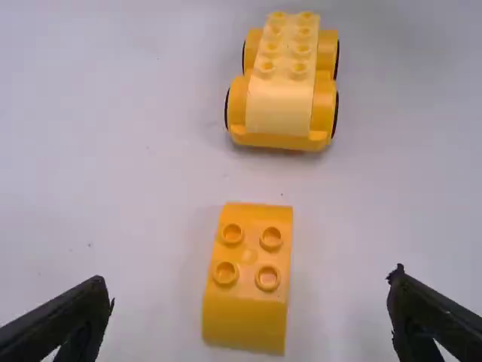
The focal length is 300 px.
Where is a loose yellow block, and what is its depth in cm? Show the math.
Pixel: (245, 317)
Edges: (207, 274), (289, 281)
Apparent size = √((289 − 207)² + (281 − 274)²) = 82 px
True size ≈ 3.2 cm
Depth = focal length × true size / apparent size = 300 × 3.2 / 82 = 11.7 cm
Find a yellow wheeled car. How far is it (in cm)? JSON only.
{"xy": [279, 105], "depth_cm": 14.2}
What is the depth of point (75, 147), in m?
0.186
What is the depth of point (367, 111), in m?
0.181
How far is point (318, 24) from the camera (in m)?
0.169
